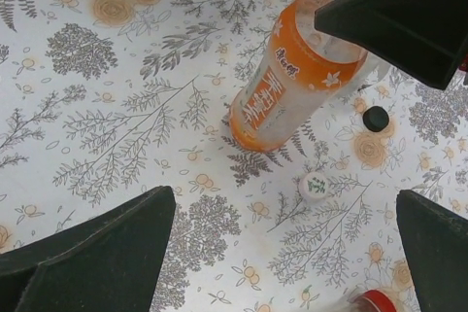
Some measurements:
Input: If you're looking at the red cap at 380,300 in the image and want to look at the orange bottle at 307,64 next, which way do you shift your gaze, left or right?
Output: left
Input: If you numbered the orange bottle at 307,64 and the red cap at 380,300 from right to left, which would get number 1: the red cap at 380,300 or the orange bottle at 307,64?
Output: the red cap
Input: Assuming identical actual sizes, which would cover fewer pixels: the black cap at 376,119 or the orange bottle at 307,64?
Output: the black cap
